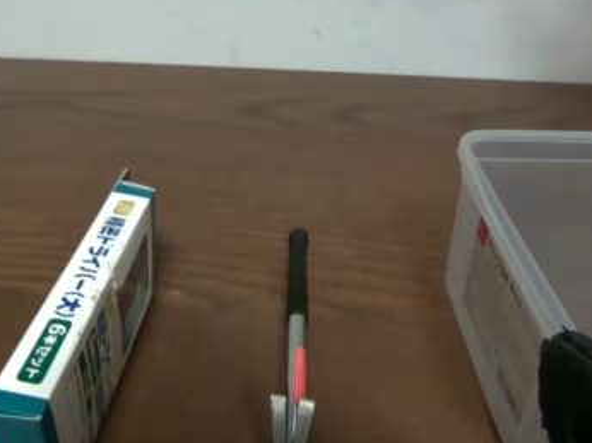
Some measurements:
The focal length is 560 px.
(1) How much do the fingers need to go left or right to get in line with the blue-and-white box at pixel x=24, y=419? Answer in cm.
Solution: Left 3.7 cm
